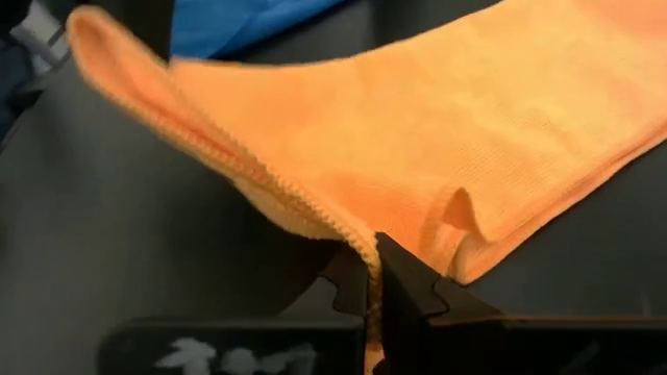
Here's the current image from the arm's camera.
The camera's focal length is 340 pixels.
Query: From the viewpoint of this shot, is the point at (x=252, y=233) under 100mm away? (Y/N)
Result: N
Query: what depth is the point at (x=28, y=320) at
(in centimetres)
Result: ~16.5cm
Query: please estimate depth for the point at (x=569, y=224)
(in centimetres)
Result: ~16.1cm
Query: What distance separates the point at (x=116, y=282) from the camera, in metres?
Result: ~0.171m
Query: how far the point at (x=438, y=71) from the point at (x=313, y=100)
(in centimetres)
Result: ~8.2cm
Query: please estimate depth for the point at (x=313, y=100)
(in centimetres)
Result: ~20.8cm
